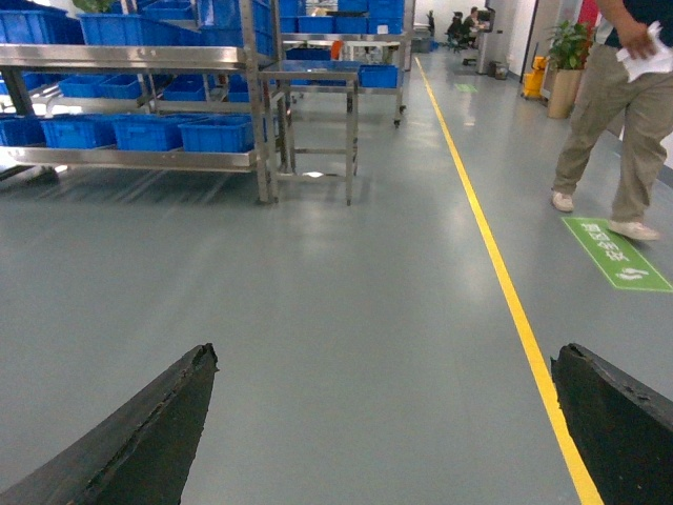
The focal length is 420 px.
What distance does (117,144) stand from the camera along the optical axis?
2.673 m

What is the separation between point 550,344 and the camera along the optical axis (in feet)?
5.163

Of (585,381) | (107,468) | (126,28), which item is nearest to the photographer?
(107,468)

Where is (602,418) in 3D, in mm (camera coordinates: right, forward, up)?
(51, 83, -31)

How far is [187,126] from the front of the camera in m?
2.366

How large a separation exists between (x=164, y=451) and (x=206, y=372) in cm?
2.1

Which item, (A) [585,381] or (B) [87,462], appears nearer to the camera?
(B) [87,462]

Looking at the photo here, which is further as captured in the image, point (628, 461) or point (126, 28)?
point (126, 28)

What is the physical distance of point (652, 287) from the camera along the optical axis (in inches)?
75.30

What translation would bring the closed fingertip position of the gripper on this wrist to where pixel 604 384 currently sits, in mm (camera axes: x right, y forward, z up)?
(43, -18, -2)

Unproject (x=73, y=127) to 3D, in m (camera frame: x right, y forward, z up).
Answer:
(-1.604, 2.490, 0.792)

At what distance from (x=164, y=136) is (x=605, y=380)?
2.702 meters

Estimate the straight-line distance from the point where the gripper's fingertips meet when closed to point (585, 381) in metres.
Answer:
0.044

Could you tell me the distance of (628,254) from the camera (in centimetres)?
217.8

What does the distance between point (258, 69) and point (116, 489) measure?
98.96 inches

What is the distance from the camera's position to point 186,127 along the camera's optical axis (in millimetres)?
2373

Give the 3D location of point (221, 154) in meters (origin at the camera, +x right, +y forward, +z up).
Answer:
(-0.697, 2.400, 0.610)

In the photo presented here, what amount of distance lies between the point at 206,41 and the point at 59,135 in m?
1.045

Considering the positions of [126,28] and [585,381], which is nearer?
[585,381]

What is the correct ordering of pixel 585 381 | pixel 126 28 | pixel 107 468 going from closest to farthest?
pixel 107 468, pixel 585 381, pixel 126 28

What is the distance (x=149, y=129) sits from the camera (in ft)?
7.964

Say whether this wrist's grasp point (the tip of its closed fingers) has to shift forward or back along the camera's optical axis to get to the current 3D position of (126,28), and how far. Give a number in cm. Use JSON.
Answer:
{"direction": "forward", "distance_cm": 207.1}

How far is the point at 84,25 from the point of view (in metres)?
2.188

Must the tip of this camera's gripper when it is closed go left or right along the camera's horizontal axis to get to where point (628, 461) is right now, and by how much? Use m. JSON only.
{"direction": "right", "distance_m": 0.043}

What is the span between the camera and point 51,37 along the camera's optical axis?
2197mm
